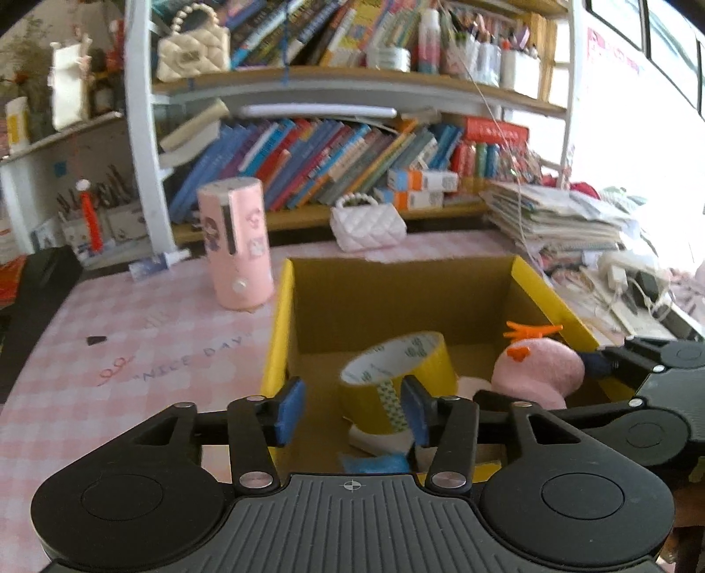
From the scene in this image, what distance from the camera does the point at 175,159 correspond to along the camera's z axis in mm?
490

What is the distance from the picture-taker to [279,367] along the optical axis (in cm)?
19.5

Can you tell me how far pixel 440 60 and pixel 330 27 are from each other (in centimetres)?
23.0

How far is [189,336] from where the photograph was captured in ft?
1.25

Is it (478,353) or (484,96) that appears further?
(484,96)

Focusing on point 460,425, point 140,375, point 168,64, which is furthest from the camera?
point 168,64

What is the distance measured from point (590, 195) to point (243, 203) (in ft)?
2.81

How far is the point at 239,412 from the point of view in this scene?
8.9cm

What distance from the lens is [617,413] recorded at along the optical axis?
10.8 cm

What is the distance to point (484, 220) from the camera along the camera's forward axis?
704mm

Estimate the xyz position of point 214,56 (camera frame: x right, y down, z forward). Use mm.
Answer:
(-226, -400, 384)

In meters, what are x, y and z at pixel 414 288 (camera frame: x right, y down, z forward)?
(0.059, -0.016, 0.319)

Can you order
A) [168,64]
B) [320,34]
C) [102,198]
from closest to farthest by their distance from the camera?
[168,64] → [320,34] → [102,198]

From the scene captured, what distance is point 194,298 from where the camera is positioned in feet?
1.47

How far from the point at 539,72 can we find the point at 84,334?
107.2 centimetres

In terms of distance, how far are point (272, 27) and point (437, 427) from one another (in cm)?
65.0

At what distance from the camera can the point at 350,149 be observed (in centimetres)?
61.6

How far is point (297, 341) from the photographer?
347mm

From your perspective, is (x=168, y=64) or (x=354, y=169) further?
(x=354, y=169)

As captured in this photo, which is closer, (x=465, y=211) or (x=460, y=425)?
(x=460, y=425)

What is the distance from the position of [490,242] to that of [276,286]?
0.44 meters

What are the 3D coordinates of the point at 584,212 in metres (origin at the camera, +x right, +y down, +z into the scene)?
(0.431, -0.172, 0.488)

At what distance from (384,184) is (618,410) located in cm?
63.9
